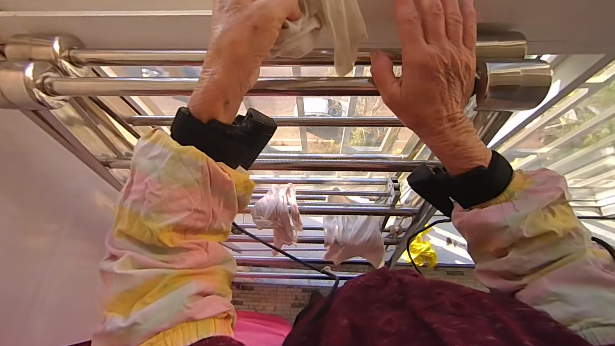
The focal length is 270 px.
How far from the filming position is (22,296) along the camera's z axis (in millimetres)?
420

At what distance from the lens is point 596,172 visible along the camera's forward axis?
4.157ft

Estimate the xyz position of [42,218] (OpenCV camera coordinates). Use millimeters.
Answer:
(-452, 77, 456)

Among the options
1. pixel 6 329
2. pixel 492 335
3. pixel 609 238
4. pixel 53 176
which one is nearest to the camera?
pixel 492 335

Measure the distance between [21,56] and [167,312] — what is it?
14.32 inches

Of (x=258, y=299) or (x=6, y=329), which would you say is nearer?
(x=6, y=329)

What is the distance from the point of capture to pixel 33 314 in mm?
434

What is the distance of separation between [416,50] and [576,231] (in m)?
0.222

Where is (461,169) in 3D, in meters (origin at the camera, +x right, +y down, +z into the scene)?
(0.159, -0.004, 0.275)

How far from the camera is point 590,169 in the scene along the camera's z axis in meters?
1.278

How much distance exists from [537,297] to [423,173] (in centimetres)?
15.4

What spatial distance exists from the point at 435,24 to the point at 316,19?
0.114 m

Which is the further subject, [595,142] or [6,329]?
[595,142]

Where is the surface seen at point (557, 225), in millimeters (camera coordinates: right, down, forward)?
(225, 47, 240)

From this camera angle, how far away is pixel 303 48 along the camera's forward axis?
0.847 ft

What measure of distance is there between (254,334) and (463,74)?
0.928 m

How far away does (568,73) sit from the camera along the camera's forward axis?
0.412 meters

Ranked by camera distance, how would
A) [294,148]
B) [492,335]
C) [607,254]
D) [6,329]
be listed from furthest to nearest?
[294,148] > [6,329] > [607,254] > [492,335]

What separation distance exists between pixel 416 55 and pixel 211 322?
294mm

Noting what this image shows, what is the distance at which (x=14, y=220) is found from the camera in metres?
0.413

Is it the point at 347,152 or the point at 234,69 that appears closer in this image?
the point at 234,69

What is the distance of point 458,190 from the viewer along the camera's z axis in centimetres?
29.2

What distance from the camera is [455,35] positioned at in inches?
10.19
